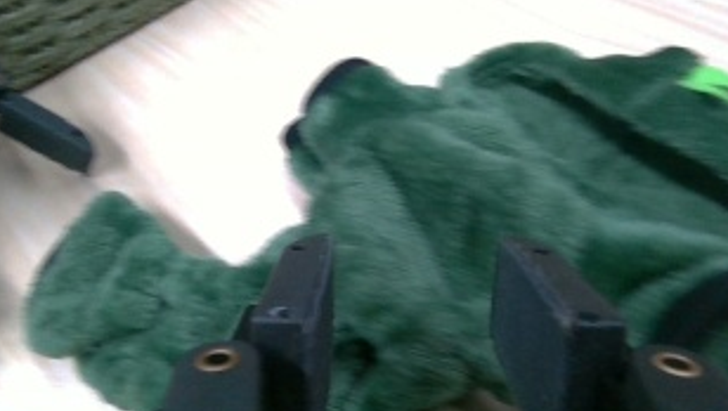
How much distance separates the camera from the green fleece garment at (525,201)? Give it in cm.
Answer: Roughly 13.6 cm.
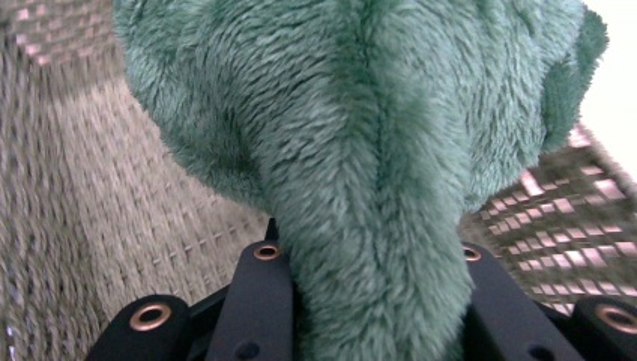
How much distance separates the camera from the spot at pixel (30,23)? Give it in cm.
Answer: Roughly 23.5 cm.
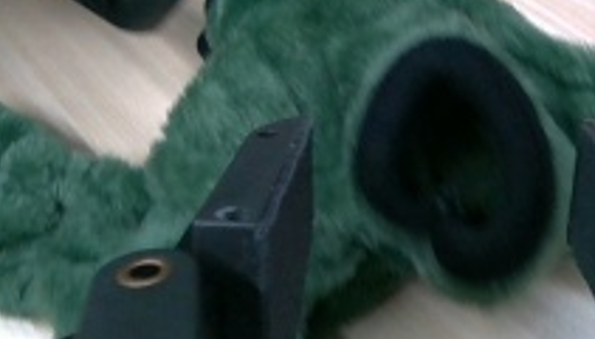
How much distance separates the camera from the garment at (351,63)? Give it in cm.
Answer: Roughly 17.1 cm.
